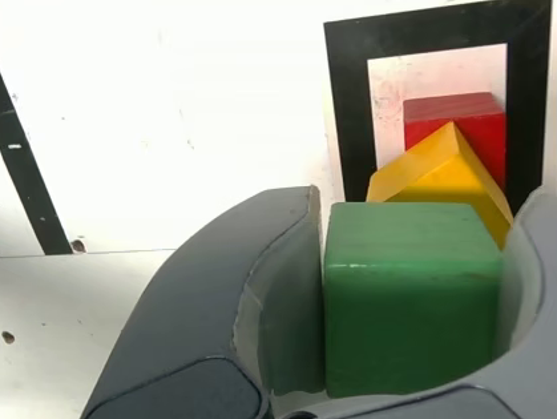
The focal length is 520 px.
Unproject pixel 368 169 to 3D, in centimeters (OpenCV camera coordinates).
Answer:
(4.6, -2.0, 26.1)

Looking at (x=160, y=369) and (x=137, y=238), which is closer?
(x=160, y=369)

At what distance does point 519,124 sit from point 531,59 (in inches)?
1.15

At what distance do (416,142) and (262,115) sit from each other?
0.09 meters

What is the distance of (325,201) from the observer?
27.4 cm

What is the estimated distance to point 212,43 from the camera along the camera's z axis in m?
0.25

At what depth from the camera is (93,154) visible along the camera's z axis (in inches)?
11.45

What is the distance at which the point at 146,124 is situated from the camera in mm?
276

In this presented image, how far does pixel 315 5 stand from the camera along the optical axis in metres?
0.24

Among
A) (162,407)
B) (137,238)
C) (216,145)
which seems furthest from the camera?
(137,238)

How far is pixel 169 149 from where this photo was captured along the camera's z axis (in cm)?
28.0

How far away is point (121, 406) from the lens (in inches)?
2.74

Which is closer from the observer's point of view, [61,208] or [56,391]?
[61,208]

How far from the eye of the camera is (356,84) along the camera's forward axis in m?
0.24

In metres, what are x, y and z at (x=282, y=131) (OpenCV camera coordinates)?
(0.002, -0.039, 0.263)

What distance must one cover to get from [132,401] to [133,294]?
26.8 centimetres

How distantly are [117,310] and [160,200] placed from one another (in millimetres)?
88

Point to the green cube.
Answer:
[414, 299]
